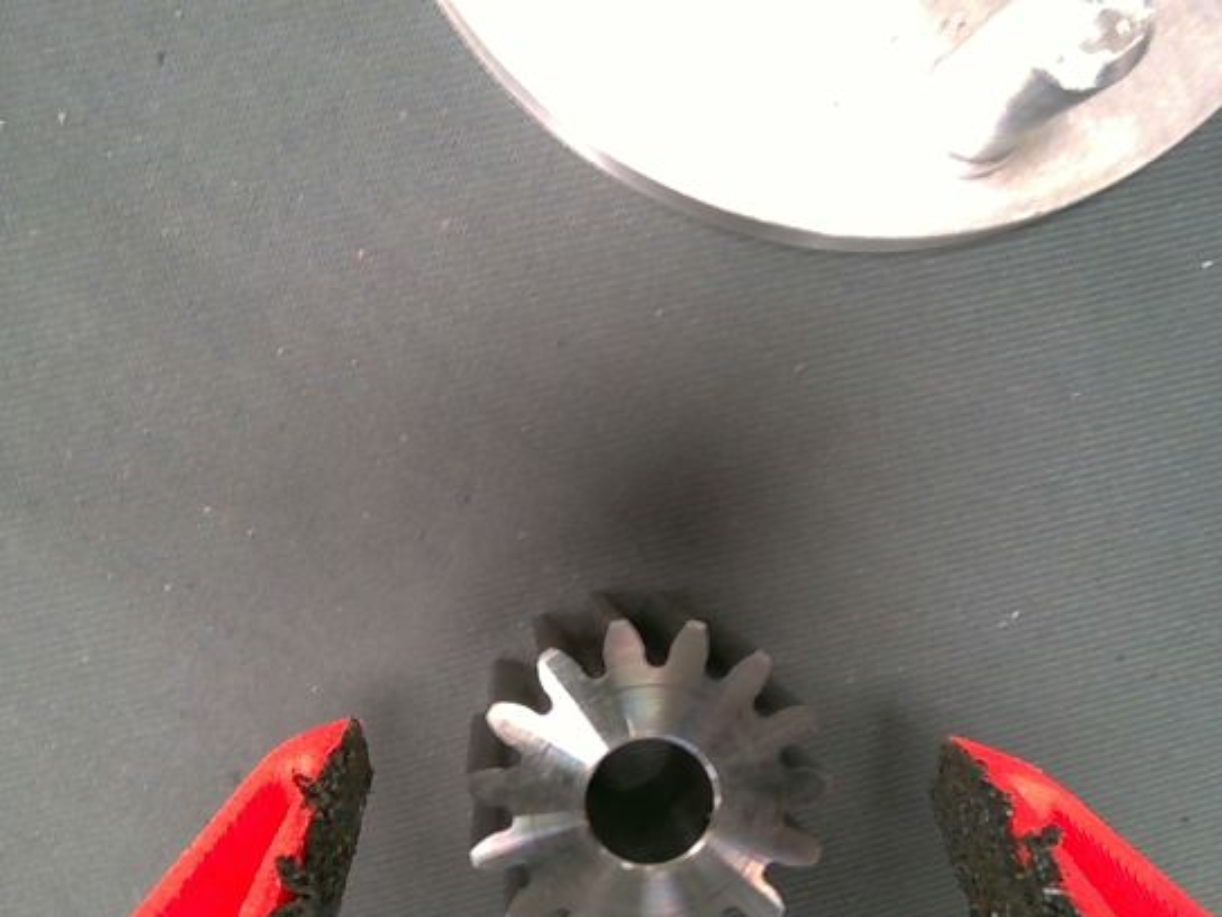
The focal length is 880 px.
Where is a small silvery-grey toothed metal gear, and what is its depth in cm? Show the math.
Position in the image: (618, 819)
Endpoints: (472, 792), (800, 803)
Apparent span = sqrt((800 - 472)**2 + (803 - 792)**2) = 328 px
Physical span ~ 3.7 cm
Distance = focal length * physical span / apparent span = 880 * 3.7 / 328 = 9.9 cm
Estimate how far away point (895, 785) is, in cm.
12.6
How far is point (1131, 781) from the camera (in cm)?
13.0
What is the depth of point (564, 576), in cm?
12.0
